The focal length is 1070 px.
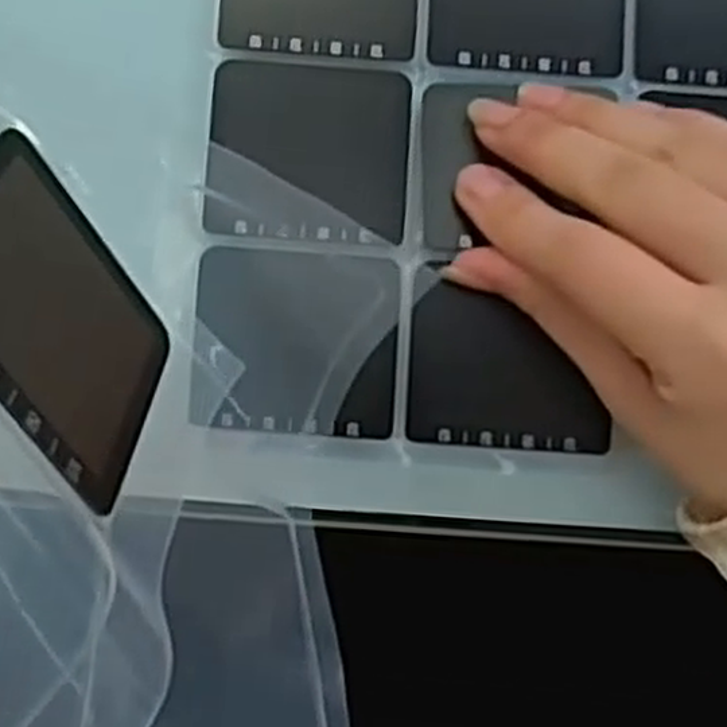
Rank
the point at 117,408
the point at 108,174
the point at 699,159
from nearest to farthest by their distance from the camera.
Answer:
the point at 117,408, the point at 699,159, the point at 108,174

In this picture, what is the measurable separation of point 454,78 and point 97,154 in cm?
10.2

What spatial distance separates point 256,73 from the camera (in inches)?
11.55

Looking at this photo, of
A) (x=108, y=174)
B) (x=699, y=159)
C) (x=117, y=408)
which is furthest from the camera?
(x=108, y=174)

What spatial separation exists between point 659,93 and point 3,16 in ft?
0.617

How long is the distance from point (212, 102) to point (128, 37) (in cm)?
3.1

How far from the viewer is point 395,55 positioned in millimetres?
297

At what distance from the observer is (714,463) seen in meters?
0.249

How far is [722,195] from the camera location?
0.247 meters

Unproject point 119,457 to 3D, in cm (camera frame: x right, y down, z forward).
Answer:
(-4.4, 1.6, 19.0)

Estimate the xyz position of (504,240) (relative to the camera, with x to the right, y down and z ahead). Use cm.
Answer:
(3.5, -3.1, 27.0)

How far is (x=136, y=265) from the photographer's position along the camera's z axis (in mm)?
286

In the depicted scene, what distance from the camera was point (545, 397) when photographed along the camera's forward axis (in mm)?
297

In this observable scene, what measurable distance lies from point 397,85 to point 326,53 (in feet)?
0.073

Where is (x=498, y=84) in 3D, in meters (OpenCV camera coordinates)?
(0.038, -0.078, 0.297)

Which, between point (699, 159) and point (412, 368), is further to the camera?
point (412, 368)

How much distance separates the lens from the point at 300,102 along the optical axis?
29.5 centimetres

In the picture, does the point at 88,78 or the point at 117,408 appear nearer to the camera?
the point at 117,408

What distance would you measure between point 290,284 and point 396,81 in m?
0.065

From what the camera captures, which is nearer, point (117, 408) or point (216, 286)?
point (117, 408)

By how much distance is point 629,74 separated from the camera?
302 millimetres

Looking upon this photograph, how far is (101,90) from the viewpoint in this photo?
29.1cm
